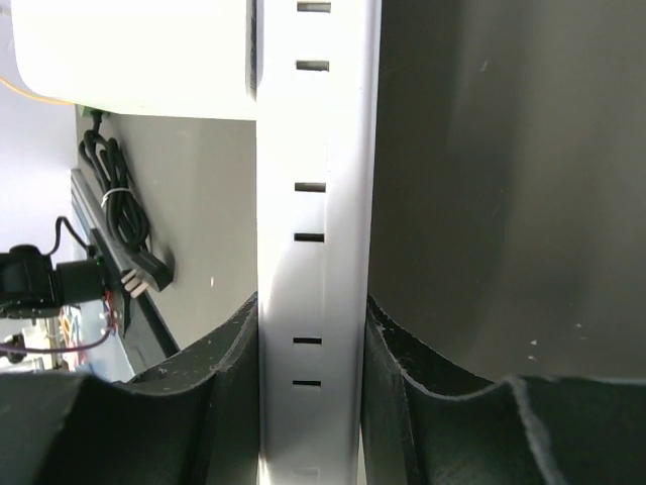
the depth at pixel 530,187?

~12.1 cm

Looking at this photo, is pixel 224,291 or pixel 569,284 farther from where the picture was taken?

pixel 224,291

Which lies at the greater depth: pixel 28,191 or pixel 508,99?

pixel 28,191

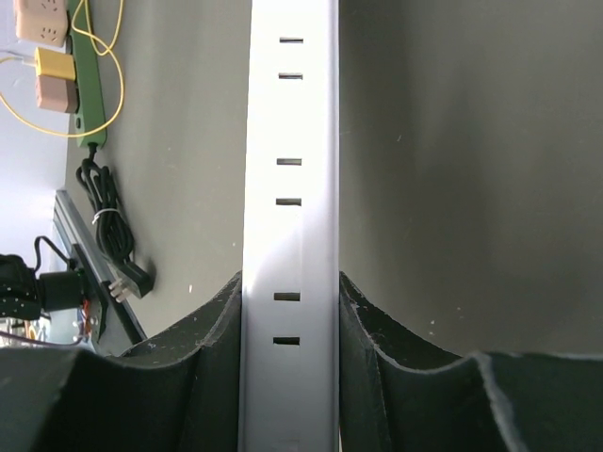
the depth at pixel 522,89?

~14.3 cm

Looking at this photo, is pixel 205,382 or pixel 575,311 farther from where the picture was taken?

pixel 575,311

Which lies at the greater depth: pixel 34,227 or pixel 229,93?

pixel 34,227

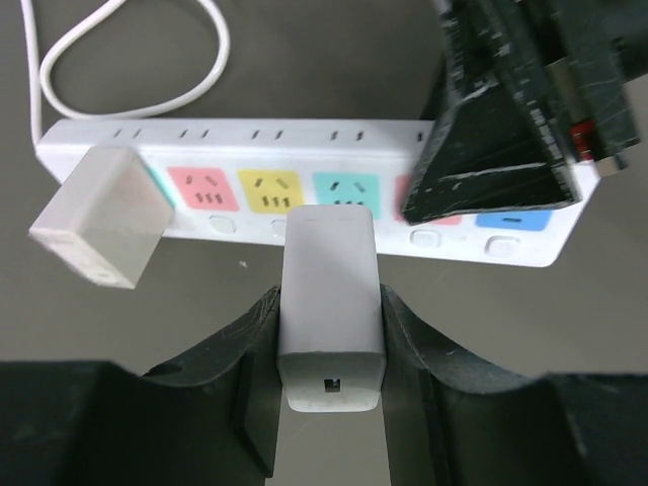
the depth at pixel 393,241?

~22.5 cm

Looking at this photo, is pixel 275,63 or pixel 298,356 farther from where the picture was taken?

pixel 275,63

Which lies at the greater depth: pixel 70,218 or pixel 602,162?

pixel 70,218

